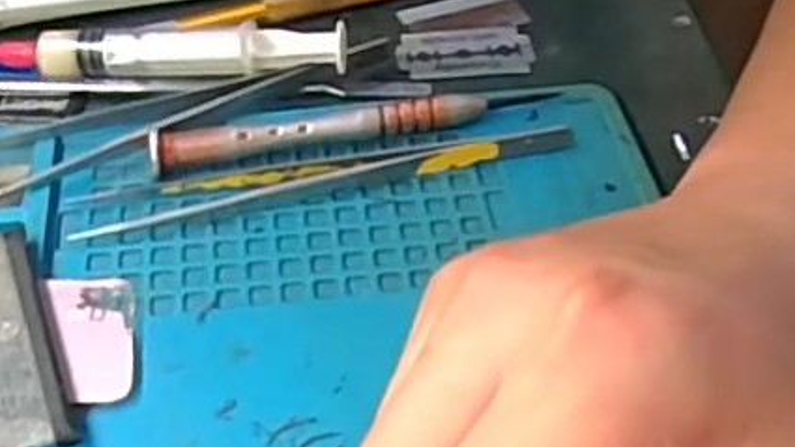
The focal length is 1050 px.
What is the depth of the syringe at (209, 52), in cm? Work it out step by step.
Endpoints: (34, 56), (347, 48)
True size ≈ 9.1 cm
Apparent size = √((347 − 34)² + (56 − 48)²) = 313 px
Depth = focal length × true size ÷ apparent size = 1050 × 9.1 ÷ 313 = 30.5 cm
